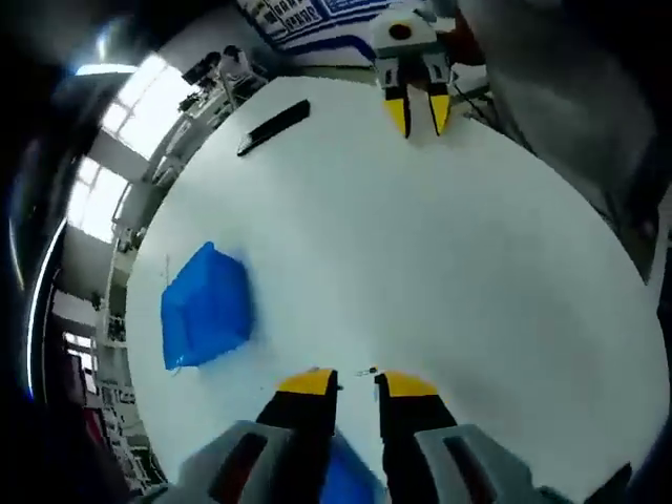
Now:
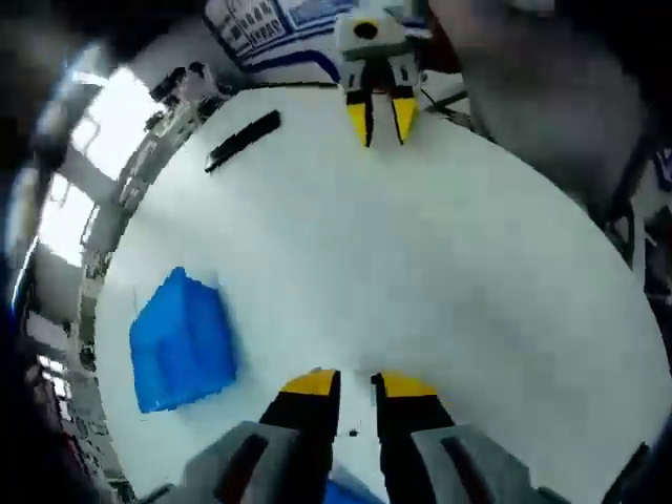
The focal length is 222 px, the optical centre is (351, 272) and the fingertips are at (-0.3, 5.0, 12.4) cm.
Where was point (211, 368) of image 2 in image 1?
[232, 331]
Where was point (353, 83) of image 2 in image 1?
[390, 80]
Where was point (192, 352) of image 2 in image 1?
[216, 317]
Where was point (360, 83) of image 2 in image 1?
[397, 79]
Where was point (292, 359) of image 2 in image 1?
[307, 333]
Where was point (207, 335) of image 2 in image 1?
[230, 304]
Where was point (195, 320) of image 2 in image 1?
[220, 291]
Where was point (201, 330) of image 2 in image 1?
[225, 299]
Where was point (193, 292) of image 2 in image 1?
[221, 265]
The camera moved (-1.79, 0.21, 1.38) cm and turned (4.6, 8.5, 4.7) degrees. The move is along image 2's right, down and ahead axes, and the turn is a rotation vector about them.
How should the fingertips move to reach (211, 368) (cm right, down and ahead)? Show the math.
Same point in image 1: (232, 331)
Lens distortion: too large to triangulate
Depth ≈ 14.6 cm
Right of the camera ≈ -11.8 cm
Down from the camera ≈ 8.0 cm
Offset = (right, down, depth) − fingertips = (-11.8, 8.0, 14.6) − (-0.3, 5.0, 12.4) = (-11.5, 3.0, 2.2) cm
Between the fingers? no
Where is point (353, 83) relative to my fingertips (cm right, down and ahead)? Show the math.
Same point in image 1: (390, 80)
Lens distortion: too large to triangulate
Depth ≈ 17.4 cm
Right of the camera ≈ 0.1 cm
Down from the camera ≈ -20.5 cm
Offset = (right, down, depth) − fingertips = (0.1, -20.5, 17.4) − (-0.3, 5.0, 12.4) = (0.4, -25.5, 5.0) cm
Between the fingers? no
